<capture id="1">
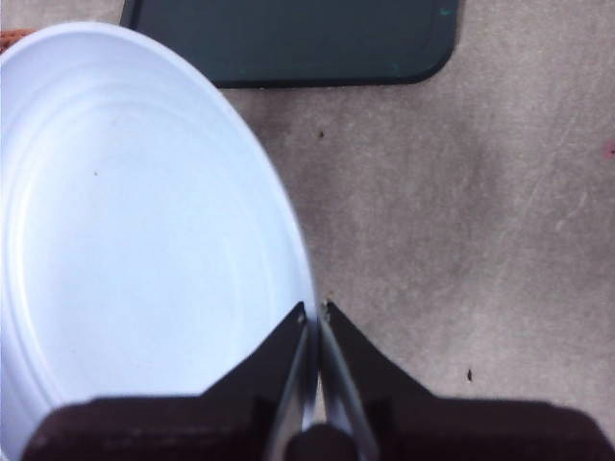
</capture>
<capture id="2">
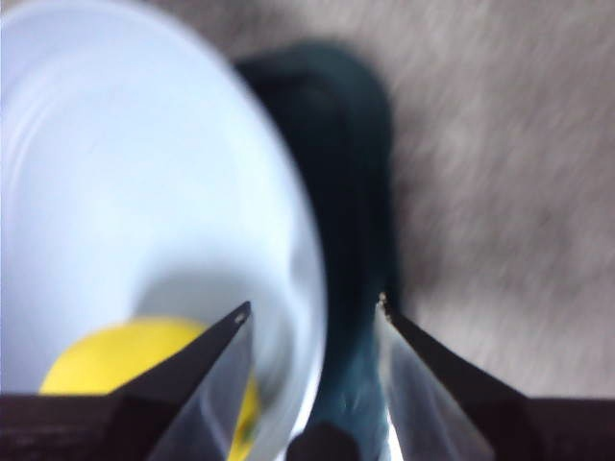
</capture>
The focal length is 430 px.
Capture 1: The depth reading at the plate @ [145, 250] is 7.1 in.
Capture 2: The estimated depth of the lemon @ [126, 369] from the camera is 5.2 in.
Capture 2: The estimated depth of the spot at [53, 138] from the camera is 7.0 in.
